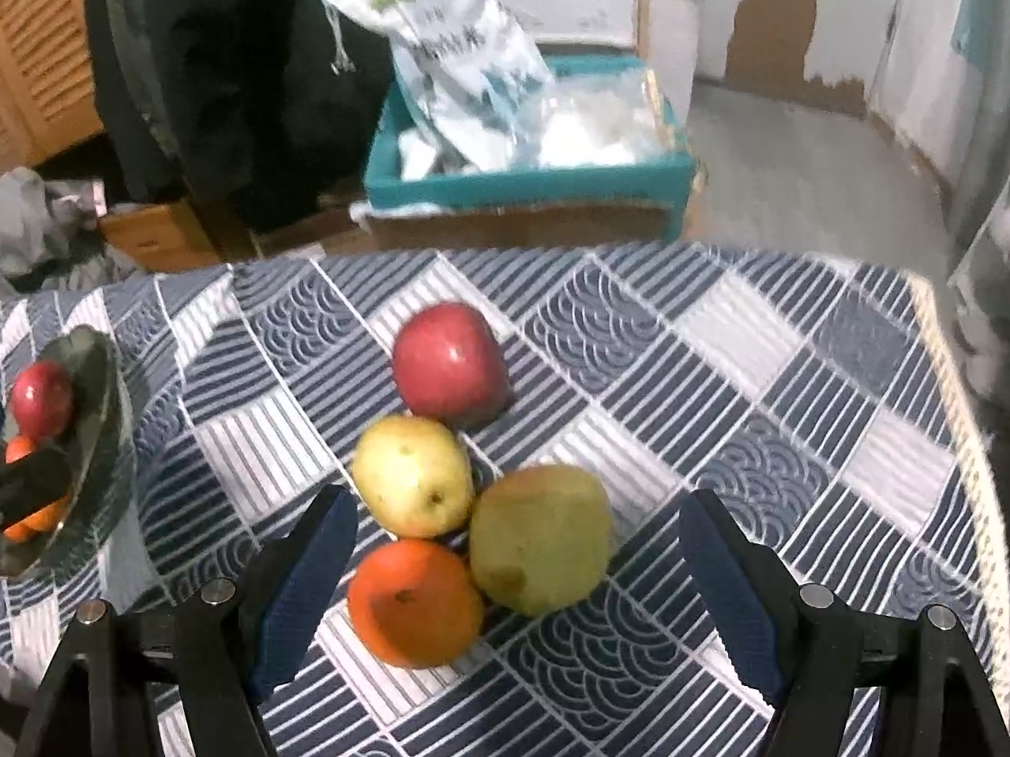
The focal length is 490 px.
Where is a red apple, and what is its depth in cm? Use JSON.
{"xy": [450, 363], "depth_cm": 25.0}
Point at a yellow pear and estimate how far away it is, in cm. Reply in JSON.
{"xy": [412, 477], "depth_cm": 21.6}
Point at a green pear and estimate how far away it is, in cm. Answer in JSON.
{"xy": [541, 541], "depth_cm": 20.0}
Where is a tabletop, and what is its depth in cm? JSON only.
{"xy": [813, 410], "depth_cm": 27.7}
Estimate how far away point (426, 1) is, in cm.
42.1
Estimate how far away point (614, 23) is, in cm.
55.7
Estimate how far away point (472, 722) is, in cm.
19.6
